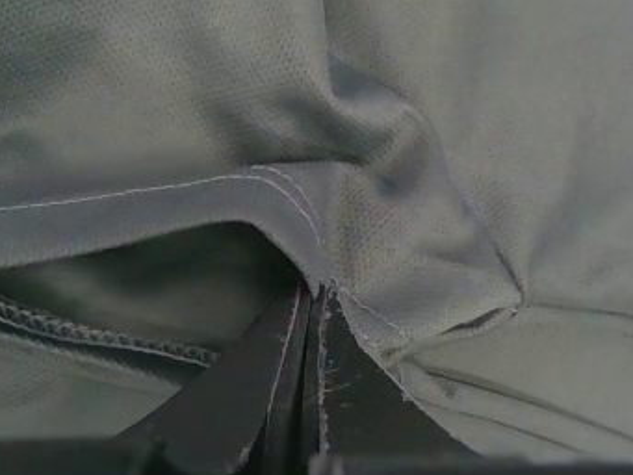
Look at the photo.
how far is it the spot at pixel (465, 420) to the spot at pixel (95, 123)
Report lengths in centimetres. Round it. about 13 centimetres
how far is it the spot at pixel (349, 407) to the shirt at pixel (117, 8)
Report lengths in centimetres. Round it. about 11 centimetres
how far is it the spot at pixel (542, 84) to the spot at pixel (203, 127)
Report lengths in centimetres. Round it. about 9 centimetres
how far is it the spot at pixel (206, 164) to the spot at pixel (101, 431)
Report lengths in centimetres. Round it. about 7 centimetres
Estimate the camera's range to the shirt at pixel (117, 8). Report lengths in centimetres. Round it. about 15 centimetres
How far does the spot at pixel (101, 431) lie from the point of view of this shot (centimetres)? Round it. about 18 centimetres
